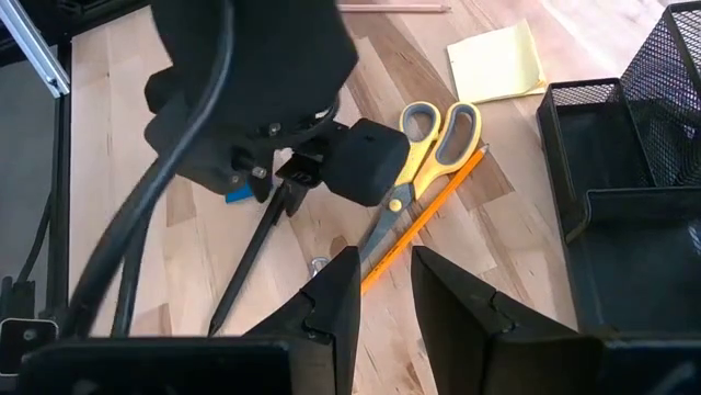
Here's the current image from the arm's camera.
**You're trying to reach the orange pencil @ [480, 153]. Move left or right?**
Right.

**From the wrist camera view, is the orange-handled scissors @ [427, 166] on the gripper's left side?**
No.

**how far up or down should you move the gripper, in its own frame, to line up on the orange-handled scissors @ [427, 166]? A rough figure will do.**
25 millimetres down.

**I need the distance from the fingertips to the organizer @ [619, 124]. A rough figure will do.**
271 millimetres.

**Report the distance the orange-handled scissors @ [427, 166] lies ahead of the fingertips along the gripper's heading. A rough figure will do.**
195 millimetres.

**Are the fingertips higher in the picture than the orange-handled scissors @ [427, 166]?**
No.

